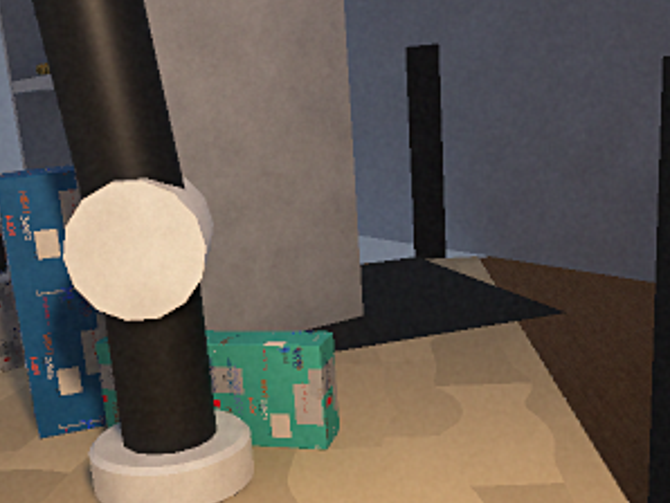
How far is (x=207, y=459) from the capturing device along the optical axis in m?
0.531

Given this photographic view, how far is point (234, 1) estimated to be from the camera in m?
0.842

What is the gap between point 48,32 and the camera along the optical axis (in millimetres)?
498

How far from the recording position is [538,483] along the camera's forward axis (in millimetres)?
544

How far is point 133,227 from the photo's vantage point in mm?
499

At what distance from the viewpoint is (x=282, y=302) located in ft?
2.989

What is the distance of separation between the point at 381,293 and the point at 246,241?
25.6cm

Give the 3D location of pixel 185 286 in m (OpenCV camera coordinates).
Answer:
(-0.090, 0.021, 0.508)

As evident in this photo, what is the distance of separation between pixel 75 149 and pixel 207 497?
9.09 inches

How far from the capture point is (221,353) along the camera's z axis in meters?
0.621

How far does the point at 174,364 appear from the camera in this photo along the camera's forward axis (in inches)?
20.97

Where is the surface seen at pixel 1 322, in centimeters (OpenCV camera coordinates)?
(-34.0, 7.1, 84.9)

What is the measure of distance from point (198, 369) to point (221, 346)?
0.073m

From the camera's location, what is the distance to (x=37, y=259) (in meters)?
0.650

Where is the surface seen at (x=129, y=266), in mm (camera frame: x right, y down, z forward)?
(-122, 9, 503)
